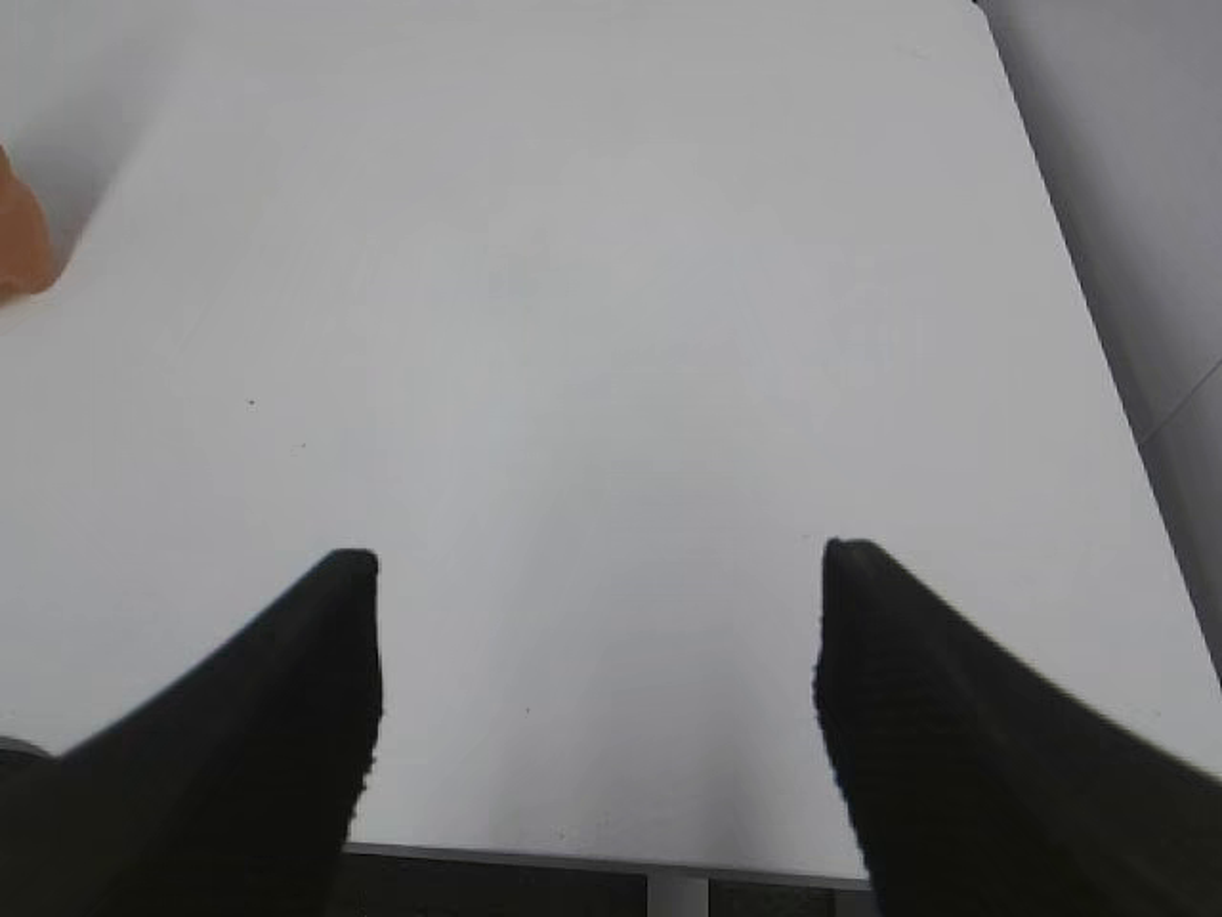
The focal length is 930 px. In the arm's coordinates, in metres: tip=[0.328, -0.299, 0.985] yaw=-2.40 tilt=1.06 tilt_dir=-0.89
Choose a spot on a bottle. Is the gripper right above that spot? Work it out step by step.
Bottle: pixel (21, 228)
Spot straight below the gripper: (513, 913)
Error right in the picture: about -0.226 m
Error up in the picture: about 0.263 m
Picture right, in the arm's axes = (cos(yaw), sin(yaw)) = (cos(-2.40), sin(-2.40)) = (-0.737, -0.675)
Picture up, in the arm's axes = (-sin(yaw), cos(yaw)) = (0.675, -0.737)
Move = error right * picture right + error up * picture up = -0.226 * (-0.737, -0.675) + 0.263 * (0.675, -0.737) = (0.344, -0.041) m
Target = tip + move = (0.328, -0.299) + (0.344, -0.041) = (0.672, -0.340) m
Distance to move = sqrt(0.344^2 + (-0.041)^2) = 0.346 m
Lined up (within 0.02 m)? 0.346 >= 0.02, so no
